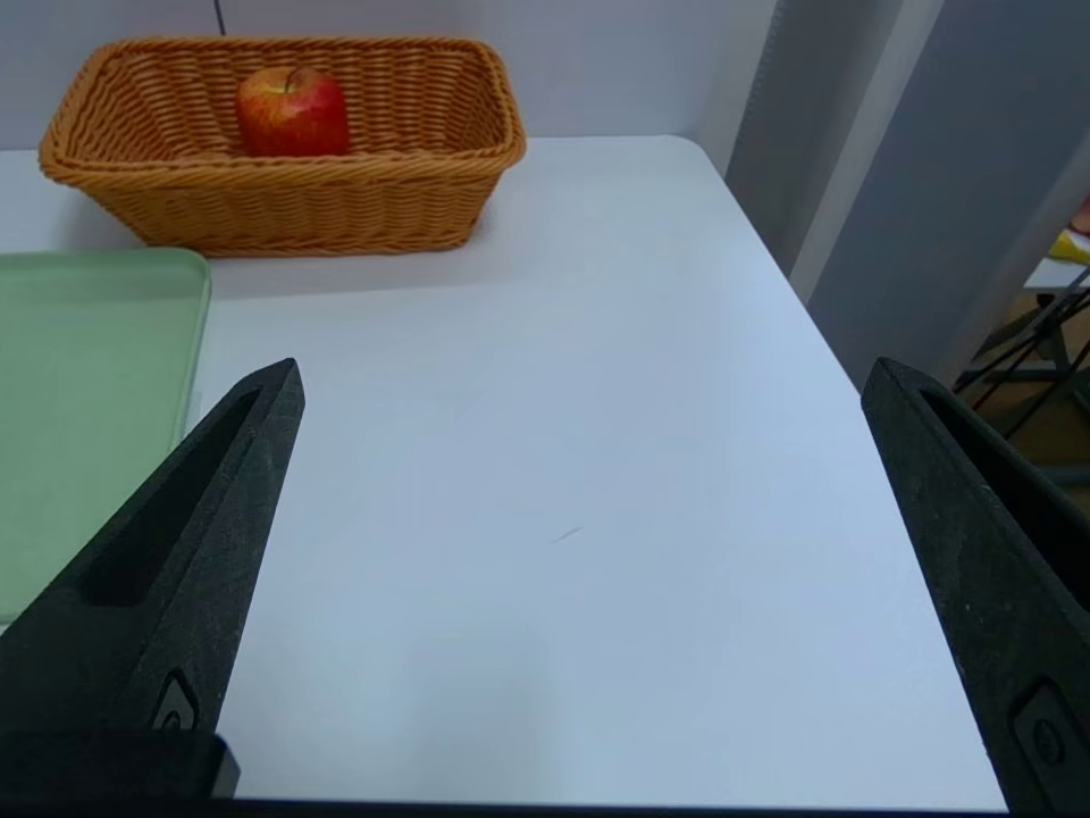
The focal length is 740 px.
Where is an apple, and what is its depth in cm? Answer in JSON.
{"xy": [291, 98], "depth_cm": 50.3}
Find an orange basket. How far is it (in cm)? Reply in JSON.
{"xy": [140, 143], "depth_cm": 53.7}
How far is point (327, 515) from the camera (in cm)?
37.7
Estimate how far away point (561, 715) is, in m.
0.32
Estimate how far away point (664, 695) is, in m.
0.32
